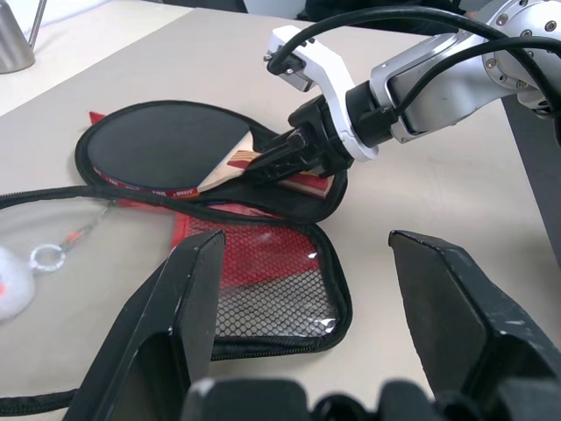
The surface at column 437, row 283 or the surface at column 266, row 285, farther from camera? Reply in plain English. The farther one is the surface at column 266, row 285.
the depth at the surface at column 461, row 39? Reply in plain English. The depth is 0.20m.
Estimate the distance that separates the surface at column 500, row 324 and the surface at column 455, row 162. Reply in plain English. Somewhere around 0.35m.
